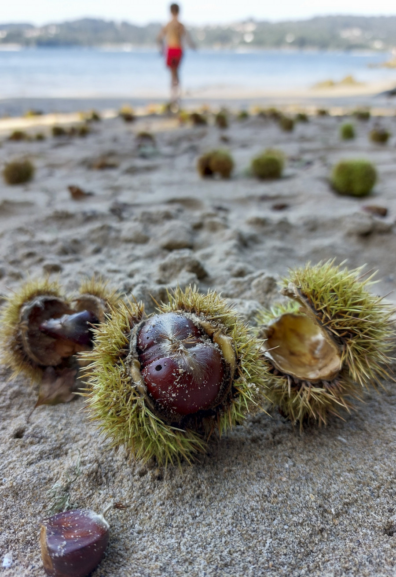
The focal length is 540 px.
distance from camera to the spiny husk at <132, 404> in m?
0.199
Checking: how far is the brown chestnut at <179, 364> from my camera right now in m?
0.201
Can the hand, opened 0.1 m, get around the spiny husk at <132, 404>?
yes
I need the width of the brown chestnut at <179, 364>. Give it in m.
0.031
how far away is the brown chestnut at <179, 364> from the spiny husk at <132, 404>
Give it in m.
0.023
